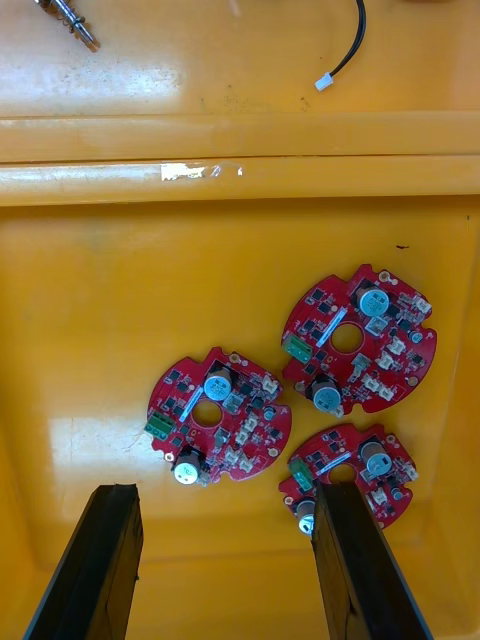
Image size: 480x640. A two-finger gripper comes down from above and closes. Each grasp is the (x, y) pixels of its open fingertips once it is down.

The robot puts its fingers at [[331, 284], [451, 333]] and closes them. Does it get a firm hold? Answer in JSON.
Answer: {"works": true}

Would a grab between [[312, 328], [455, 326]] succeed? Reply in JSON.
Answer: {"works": false, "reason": "slips"}

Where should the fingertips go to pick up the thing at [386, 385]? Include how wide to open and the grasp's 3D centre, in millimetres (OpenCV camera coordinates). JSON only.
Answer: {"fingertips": [[279, 322], [346, 423]], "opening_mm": 87, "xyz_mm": [53, 41, 247]}

